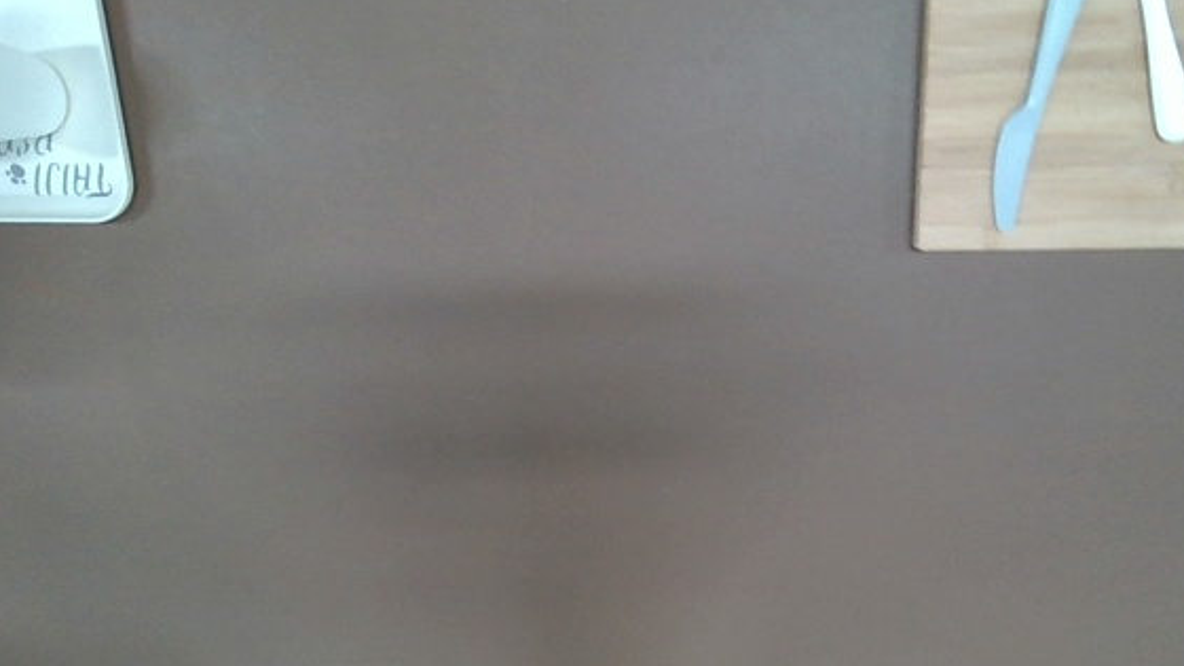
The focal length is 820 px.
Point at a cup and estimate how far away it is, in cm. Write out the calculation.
Pixel: (26, 102)
Opposite edges: (24, 51), (24, 138)
Span in pixels = 138 − 51 = 87 px
Actual span ≈ 6.1 cm
Distance from the camera = focal length × actual span / span in pixels = 820 × 6.1 / 87 = 57.5 cm
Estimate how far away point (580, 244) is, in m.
0.589
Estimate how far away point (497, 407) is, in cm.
63.0
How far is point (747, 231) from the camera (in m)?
0.576
